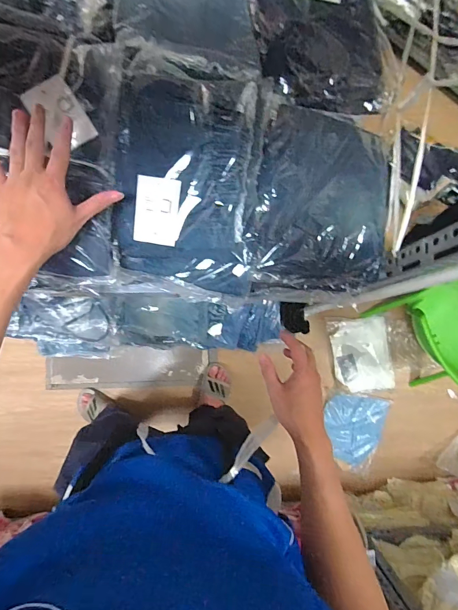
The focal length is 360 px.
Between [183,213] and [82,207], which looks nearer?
[82,207]

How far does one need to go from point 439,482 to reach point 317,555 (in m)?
1.312

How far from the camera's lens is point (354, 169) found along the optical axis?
1.890 feet

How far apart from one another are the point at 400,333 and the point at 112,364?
1.196m

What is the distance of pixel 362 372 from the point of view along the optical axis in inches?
57.93

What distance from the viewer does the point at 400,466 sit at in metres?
1.478

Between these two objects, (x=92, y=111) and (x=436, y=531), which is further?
(x=436, y=531)

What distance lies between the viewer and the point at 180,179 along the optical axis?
505 millimetres

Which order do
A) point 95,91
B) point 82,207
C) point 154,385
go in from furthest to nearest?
point 154,385 → point 95,91 → point 82,207

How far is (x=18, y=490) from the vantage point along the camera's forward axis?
1527 millimetres

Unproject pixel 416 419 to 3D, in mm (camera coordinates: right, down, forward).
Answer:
(791, 484, 1528)

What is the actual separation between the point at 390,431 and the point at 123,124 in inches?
59.16

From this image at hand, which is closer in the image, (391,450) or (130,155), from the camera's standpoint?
(130,155)

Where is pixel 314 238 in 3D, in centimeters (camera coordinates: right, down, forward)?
(12.6, -9.8, 53.7)

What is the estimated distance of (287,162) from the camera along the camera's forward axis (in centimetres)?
55.4

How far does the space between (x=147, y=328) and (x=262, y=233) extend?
1.624ft

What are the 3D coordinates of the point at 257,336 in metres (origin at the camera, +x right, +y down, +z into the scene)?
(0.087, 0.096, 1.100)

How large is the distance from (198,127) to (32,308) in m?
0.751

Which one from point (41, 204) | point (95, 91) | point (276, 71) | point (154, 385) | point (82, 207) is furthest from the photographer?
point (154, 385)

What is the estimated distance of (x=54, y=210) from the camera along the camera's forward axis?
1.326 feet

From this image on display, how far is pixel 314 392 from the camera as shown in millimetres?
503

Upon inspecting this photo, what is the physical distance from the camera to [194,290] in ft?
2.077

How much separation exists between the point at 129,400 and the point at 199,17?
1267 mm
